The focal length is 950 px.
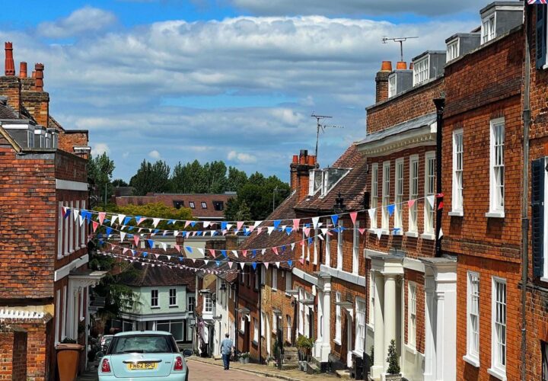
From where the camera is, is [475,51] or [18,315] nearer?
[475,51]

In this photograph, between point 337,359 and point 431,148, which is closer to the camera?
point 431,148

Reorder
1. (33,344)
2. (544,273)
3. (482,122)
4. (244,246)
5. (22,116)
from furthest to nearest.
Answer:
(244,246) → (22,116) → (33,344) → (482,122) → (544,273)

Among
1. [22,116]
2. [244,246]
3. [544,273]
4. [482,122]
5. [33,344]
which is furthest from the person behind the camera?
[244,246]

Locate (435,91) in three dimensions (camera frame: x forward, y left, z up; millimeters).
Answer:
(22219, -3801, 2316)

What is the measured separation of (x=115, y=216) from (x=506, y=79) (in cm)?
1407

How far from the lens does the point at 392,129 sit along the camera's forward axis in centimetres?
2625

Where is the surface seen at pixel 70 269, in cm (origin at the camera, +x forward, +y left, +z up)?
(2631, 567, -219)

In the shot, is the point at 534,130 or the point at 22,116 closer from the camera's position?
the point at 534,130

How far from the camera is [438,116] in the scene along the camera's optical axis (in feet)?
69.3

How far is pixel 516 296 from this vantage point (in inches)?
640

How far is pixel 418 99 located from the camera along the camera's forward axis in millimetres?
23781

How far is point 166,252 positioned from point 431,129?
56.7 metres

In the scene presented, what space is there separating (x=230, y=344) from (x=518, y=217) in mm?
24807

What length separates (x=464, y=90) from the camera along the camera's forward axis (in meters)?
19.6

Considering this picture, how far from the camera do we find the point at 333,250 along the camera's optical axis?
1356 inches

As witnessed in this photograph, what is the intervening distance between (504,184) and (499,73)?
2093mm

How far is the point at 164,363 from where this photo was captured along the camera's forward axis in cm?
1827

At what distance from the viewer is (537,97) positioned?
50.5ft

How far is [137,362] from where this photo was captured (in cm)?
1816

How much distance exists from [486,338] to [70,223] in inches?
534

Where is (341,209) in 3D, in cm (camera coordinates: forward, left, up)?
(3119, -222, -64)

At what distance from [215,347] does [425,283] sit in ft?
137
